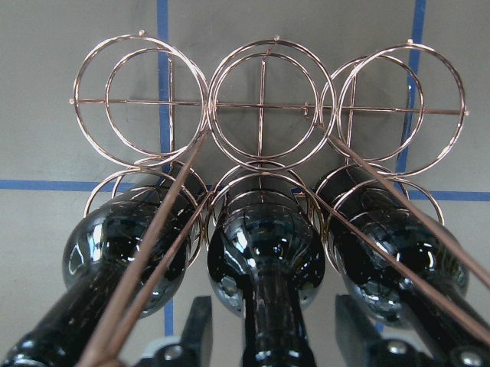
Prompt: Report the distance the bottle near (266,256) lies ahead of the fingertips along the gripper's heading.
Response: 0.025 m.

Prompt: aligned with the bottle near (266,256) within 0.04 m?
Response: Yes.

